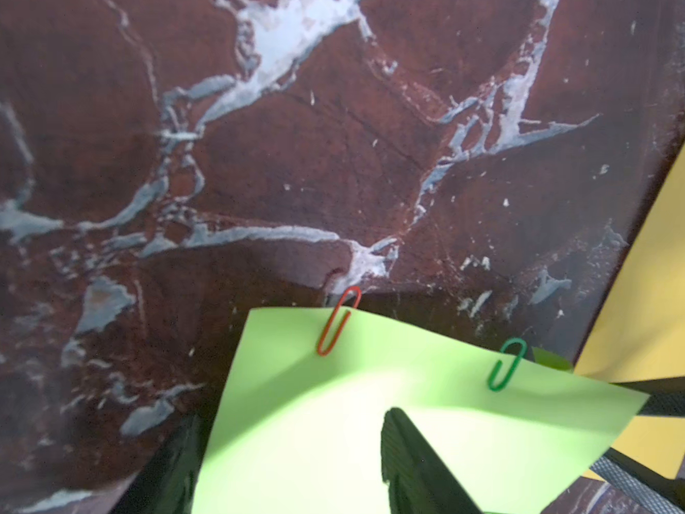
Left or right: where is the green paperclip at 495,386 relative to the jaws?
right
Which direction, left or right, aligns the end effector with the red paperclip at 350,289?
right
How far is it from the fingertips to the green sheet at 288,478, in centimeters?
2.7 centimeters
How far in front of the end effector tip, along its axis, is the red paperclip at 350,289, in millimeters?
26 millimeters
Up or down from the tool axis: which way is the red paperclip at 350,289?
up
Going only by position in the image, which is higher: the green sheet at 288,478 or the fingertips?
the fingertips
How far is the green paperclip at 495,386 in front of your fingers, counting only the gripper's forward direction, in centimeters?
2.6 centimeters
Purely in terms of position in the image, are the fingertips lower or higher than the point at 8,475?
higher
